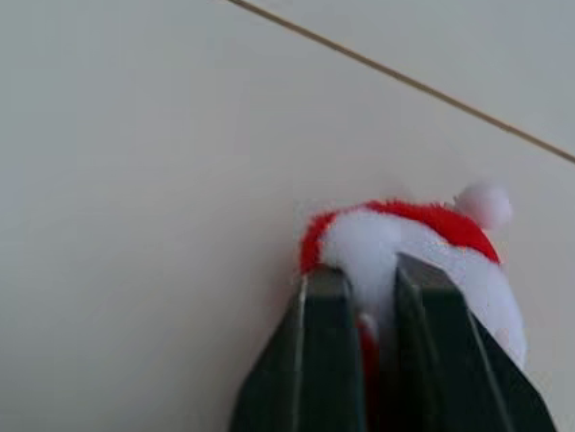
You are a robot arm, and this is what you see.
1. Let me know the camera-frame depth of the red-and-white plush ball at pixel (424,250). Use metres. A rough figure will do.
0.10 m
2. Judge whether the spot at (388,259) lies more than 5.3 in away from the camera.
no
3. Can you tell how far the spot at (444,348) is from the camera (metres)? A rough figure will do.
0.06 m
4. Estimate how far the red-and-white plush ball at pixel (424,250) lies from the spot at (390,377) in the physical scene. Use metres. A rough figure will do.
0.03 m
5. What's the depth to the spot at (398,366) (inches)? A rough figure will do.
3 in
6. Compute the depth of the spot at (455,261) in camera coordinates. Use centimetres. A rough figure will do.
10 cm
